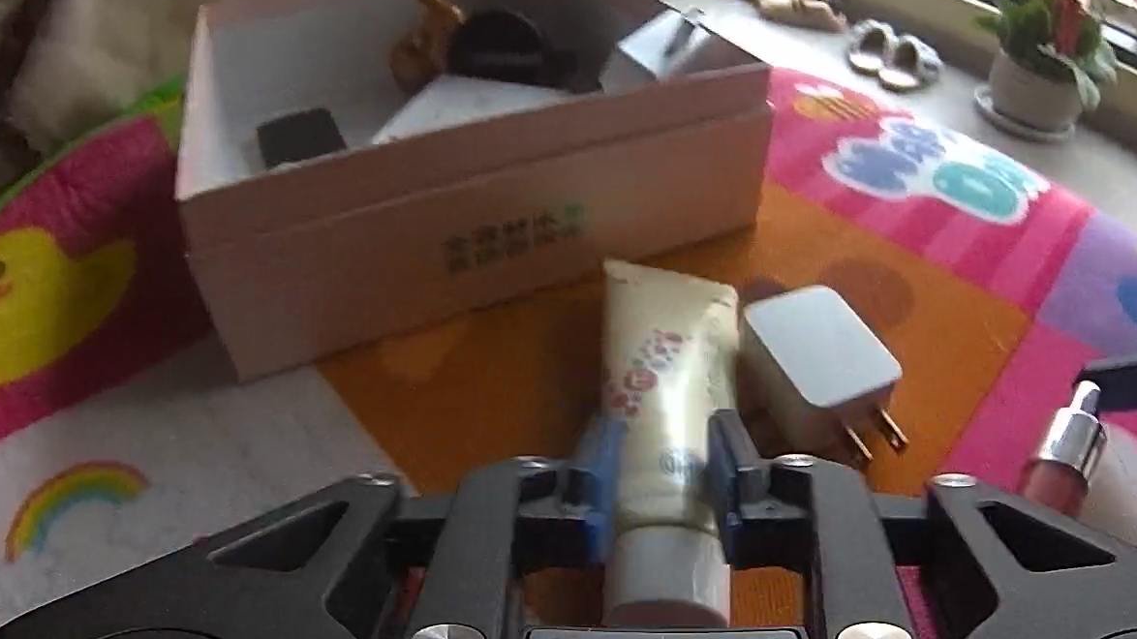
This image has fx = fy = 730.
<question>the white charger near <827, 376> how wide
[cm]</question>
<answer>Approximately 4.0 centimeters.</answer>
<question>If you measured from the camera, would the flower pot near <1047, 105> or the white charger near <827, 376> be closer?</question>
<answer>Closer: the white charger</answer>
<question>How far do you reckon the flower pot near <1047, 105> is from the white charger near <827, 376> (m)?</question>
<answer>That's roughly 1.646 meters.</answer>
